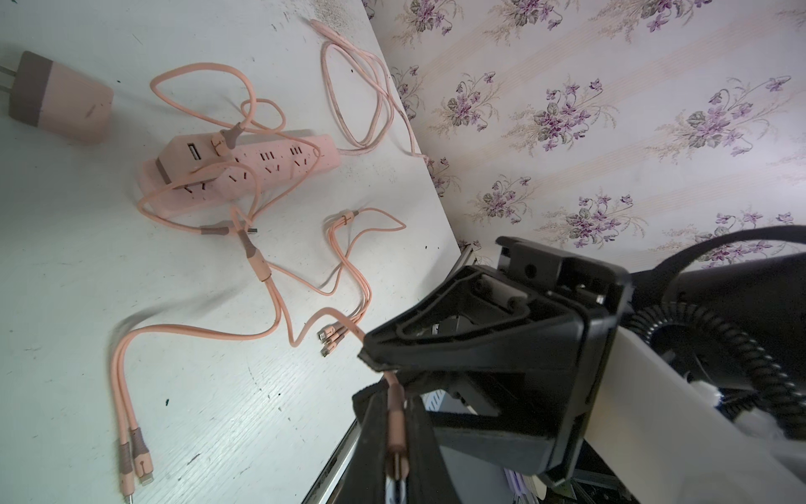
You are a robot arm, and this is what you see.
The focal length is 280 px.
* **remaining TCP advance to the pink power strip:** 27.6 centimeters.
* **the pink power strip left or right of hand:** Left.
